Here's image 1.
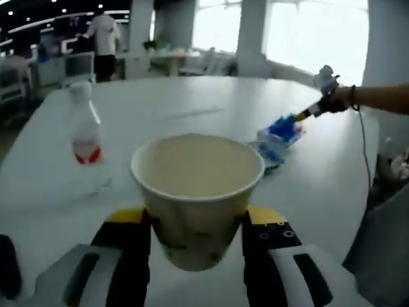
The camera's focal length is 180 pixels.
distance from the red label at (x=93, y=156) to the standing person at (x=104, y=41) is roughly 101.6 inches
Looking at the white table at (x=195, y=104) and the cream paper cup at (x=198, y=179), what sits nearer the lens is the cream paper cup.
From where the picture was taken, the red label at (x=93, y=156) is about 8.4 inches away.
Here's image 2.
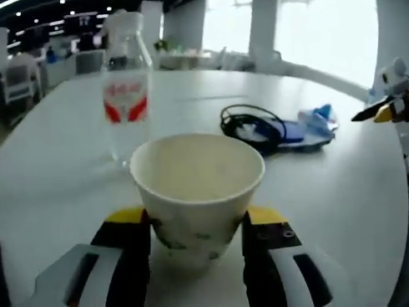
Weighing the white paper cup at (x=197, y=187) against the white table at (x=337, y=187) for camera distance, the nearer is the white paper cup.
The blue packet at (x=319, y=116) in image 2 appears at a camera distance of 14.3 inches.
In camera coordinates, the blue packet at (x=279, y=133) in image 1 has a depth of 18.2 inches.
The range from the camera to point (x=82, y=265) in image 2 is 2.0 inches.
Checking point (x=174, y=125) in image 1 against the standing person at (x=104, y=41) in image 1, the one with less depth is point (x=174, y=125) in image 1.
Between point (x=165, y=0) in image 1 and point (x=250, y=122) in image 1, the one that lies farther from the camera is point (x=165, y=0) in image 1.
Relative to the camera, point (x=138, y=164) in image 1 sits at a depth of 3.9 inches.
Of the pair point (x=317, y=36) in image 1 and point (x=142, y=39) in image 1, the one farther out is point (x=142, y=39) in image 1.
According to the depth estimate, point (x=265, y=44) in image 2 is 100.2 inches from the camera.
